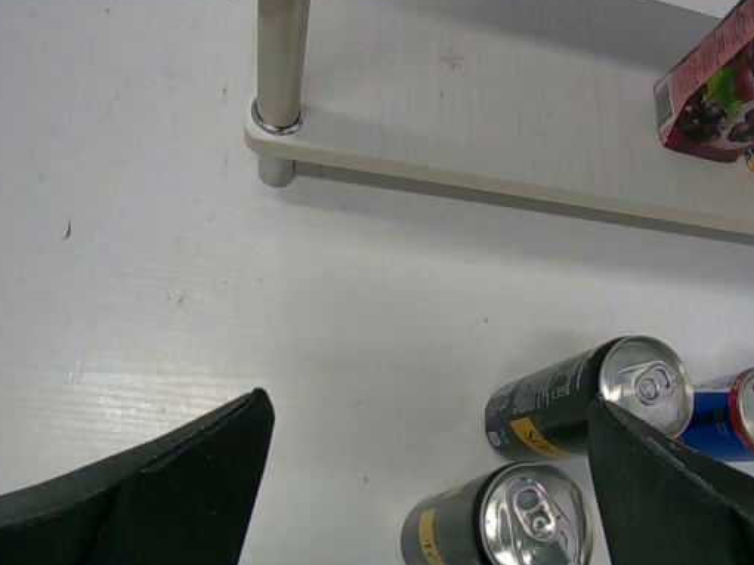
What is the current distance between the fingertips and the shelf leg at x=280, y=56? -> 9.1 in
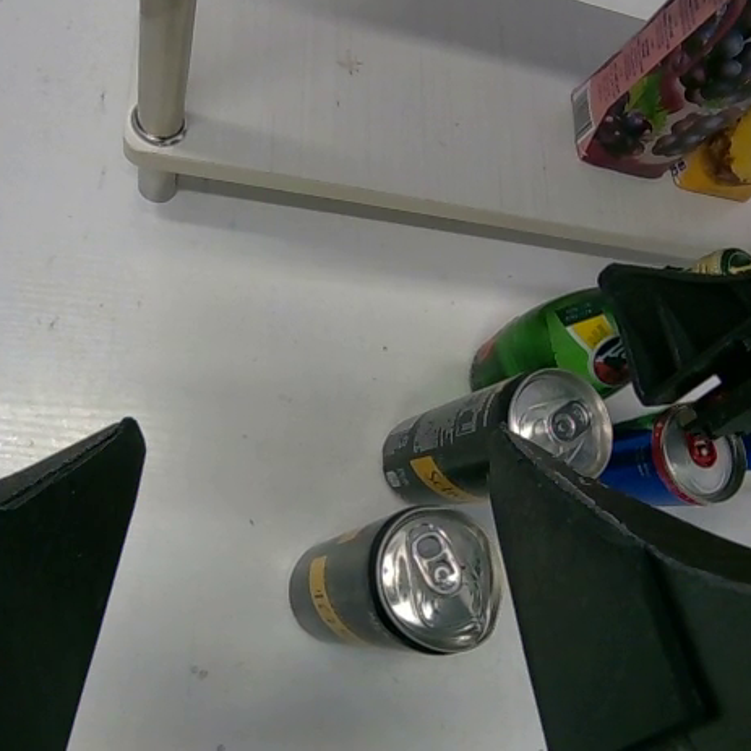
What is the current distance between the fingertips and the white shelf leg at x=164, y=70? -> 9.1 in
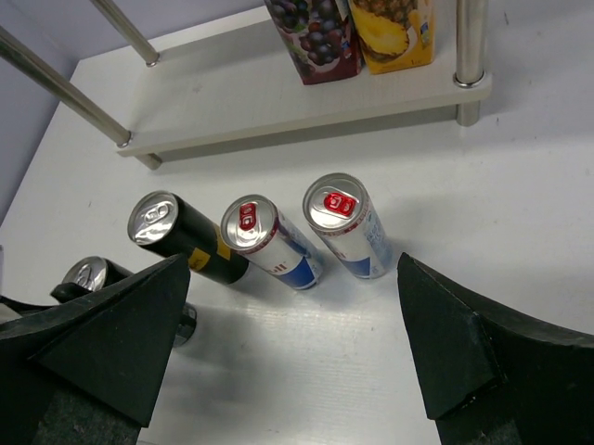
What is the current distance between the fingertips and the dark can? -> 8.2 in
